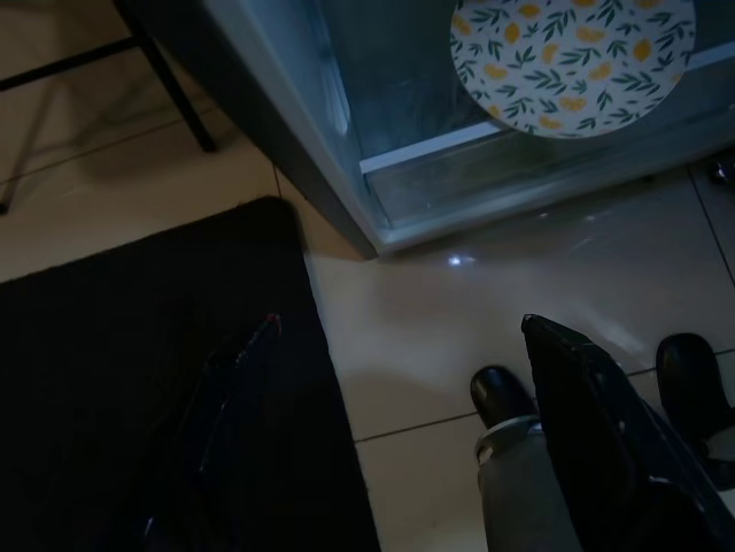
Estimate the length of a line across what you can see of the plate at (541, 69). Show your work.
Real span ≈ 12.7 cm
Edges: (456, 69), (685, 69)
Apparent span = 685 − 456 = 229 px
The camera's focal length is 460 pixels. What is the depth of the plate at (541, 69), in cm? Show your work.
Distance from the camera = focal length × real span / apparent span = 460 × 12.7 / 229 = 25.5 cm
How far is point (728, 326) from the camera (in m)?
0.495
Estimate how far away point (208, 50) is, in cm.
12.3
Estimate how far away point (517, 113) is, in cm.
26.9
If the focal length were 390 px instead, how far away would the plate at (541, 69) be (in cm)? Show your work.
Distance from the camera = focal length × real span / apparent span = 390 × 12.7 / 229 = 21.6 cm
